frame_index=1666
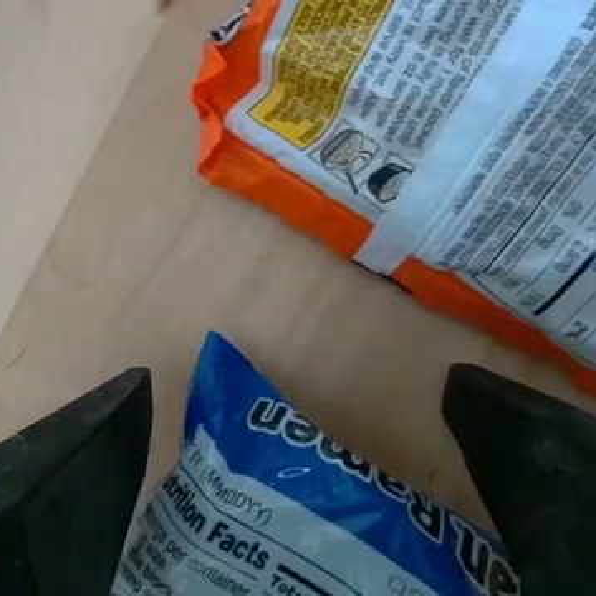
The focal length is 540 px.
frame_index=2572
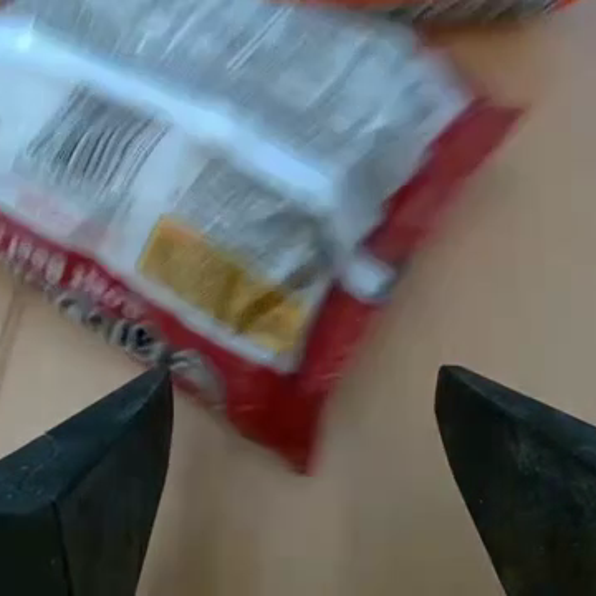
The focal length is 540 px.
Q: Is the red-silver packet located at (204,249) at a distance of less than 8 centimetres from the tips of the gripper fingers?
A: yes
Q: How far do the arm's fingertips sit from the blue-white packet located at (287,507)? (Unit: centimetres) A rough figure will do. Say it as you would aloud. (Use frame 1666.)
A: three centimetres
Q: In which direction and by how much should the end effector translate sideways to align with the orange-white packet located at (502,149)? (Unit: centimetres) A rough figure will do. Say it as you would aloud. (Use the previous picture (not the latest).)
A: right three centimetres
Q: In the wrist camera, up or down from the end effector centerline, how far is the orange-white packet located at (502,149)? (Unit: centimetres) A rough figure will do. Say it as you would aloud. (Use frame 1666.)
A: up five centimetres
